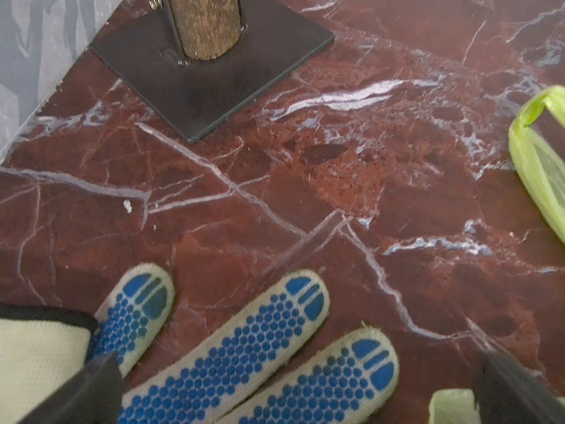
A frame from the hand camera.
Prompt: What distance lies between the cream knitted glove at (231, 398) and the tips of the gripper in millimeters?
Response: 72

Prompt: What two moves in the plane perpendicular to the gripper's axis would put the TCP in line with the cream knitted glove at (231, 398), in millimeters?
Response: left by 28, down by 59

